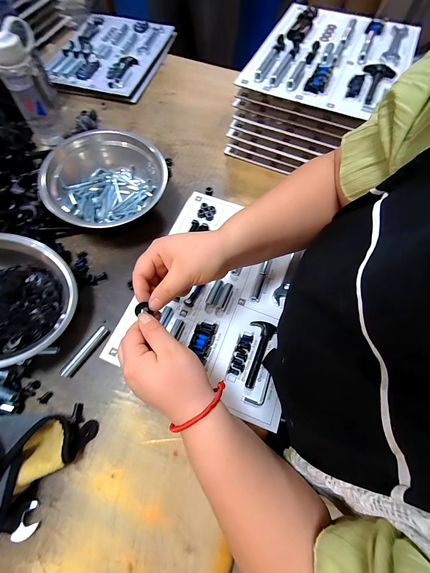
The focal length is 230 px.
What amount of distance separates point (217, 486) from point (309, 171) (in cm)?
37.2

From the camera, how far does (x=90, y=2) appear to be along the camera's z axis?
1566mm

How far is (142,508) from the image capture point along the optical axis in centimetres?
27.4

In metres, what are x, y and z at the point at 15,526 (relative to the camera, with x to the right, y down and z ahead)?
(-0.244, 0.292, 0.259)

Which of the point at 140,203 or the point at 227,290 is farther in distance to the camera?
the point at 140,203

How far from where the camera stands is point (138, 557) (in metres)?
0.259

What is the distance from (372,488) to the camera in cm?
14.6

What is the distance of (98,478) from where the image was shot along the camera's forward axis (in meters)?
0.289

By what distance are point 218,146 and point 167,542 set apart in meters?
0.727

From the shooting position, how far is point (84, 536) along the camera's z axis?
262mm

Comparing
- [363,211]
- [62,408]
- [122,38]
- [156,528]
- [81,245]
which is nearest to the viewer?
[363,211]

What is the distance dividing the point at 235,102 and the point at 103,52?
540 mm

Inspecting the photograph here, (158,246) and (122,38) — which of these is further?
(122,38)

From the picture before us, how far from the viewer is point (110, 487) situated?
0.285m

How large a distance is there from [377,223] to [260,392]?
0.259 metres

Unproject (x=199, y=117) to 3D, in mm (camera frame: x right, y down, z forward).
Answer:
(-43, -451, 638)

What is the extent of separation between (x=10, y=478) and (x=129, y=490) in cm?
14.3

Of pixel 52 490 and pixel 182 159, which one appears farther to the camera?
pixel 182 159

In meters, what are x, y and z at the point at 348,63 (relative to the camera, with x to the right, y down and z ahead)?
(0.259, -0.436, 0.481)

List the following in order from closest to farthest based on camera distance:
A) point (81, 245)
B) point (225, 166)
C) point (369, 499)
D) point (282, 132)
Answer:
point (369, 499)
point (81, 245)
point (282, 132)
point (225, 166)

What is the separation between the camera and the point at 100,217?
445 mm

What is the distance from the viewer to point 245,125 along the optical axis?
50.0 cm

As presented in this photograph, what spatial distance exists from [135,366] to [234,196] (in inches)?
16.31
